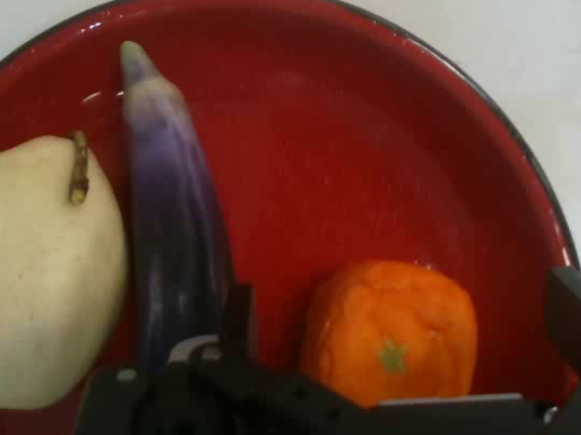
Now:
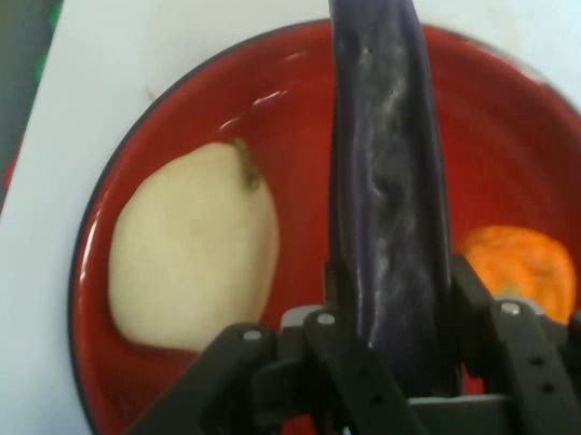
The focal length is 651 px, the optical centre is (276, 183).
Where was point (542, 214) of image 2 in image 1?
[460, 239]
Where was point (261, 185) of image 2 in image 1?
[99, 194]
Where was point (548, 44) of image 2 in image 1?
[486, 28]
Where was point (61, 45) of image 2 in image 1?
out of view
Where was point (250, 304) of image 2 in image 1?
[63, 352]
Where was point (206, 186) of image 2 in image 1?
[15, 196]
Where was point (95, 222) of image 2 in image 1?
out of view
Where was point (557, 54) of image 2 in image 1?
[497, 41]
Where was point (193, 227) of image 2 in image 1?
out of view
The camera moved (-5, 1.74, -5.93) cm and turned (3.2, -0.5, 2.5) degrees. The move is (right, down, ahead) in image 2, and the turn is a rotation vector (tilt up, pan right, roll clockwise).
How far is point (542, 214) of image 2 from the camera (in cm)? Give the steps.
Match in image 1: (460, 239)
Lens distortion: small
Without the rotation = (460, 239) rotated by (-3.2, 0.5, -2.5) degrees = (470, 268)
Disparity in x = 470 - 542 = -72 px
Pixels from centre = 470 - 276 = 194 px
Depth = (focal length × move right - pixels from centre × move ahead) / disparity = (651 × (-5) - 194 × (-5.93)) / (-72) = (-3255 - (-1150.42)) / (-72) = -2104.58 / (-72) = 29.2 cm
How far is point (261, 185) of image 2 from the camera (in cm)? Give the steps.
Match in image 1: (99, 194)
Lens distortion: small
Without the rotation = (99, 194) rotated by (-3.2, 0.5, -2.5) degrees = (106, 238)
Disparity in x = 106 - 261 = -155 px
Pixels from centre = 106 - 276 = -170 px
Depth = (focal length × move right - pixels from centre × move ahead) / disparity = (651 × (-5) - (-170) × (-5.93)) / (-155) = (-3255 - 1008.1) / (-155) = -4263.1 / (-155) = 27.5 cm
